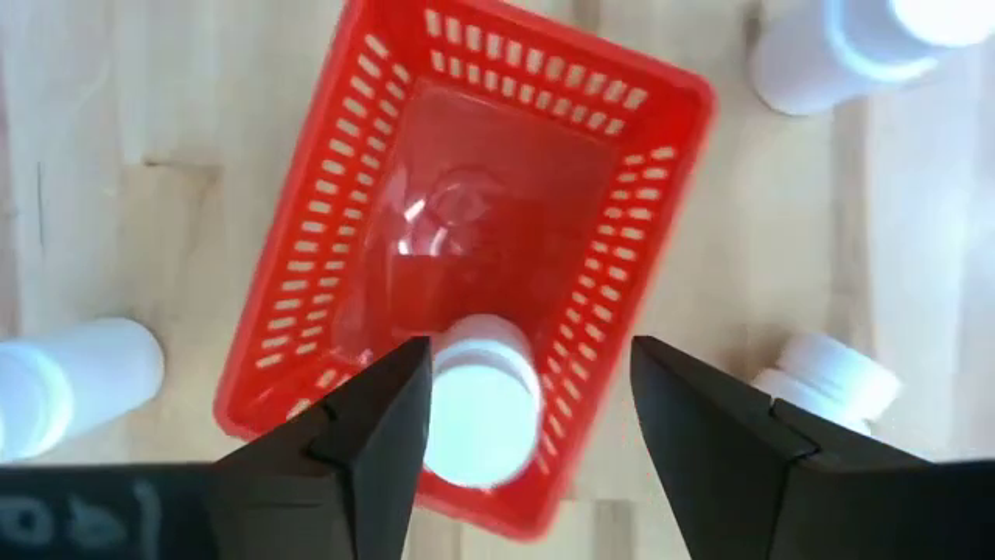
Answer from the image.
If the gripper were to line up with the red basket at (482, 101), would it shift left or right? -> Left.
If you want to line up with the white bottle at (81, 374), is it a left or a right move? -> Left.
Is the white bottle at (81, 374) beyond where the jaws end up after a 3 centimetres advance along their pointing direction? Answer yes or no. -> Yes.
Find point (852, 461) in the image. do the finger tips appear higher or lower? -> Higher.
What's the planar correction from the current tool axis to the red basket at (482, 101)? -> Left: 1.6 centimetres, up: 5.0 centimetres.
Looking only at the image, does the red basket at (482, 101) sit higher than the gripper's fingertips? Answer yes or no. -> Yes.
